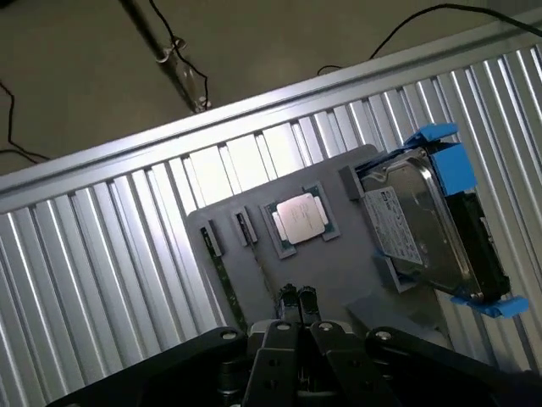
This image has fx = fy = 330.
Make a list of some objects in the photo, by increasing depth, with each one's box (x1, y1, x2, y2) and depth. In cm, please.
1. silver computer processor: [360, 148, 481, 296]; 23.3 cm
2. silver computer processor: [272, 193, 329, 244]; 32.2 cm
3. gray plastic tray: [187, 145, 445, 338]; 33.5 cm

